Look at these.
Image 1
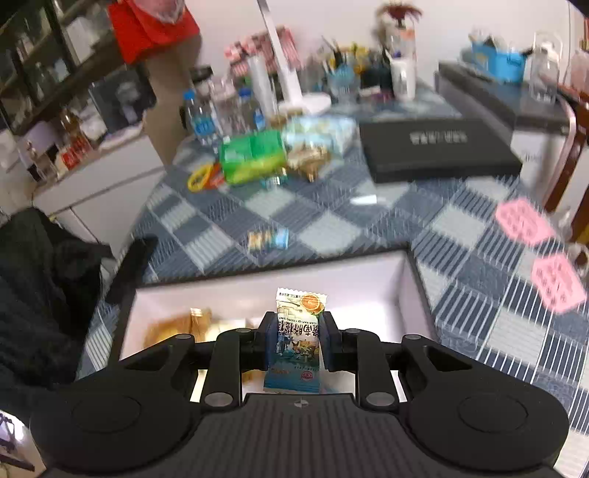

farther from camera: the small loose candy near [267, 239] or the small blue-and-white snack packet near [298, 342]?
small loose candy
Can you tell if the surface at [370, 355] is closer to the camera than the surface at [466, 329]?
yes
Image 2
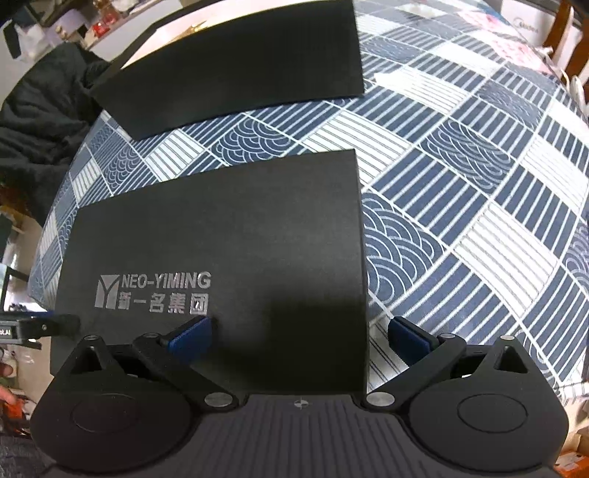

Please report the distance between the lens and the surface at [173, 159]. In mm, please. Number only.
287
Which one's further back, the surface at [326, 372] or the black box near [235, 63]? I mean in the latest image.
black box near [235, 63]
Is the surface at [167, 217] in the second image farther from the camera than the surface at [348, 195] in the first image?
no
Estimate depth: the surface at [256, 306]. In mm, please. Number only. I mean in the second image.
144
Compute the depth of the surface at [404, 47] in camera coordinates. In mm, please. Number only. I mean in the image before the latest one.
706
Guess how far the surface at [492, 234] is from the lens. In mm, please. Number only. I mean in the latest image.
176
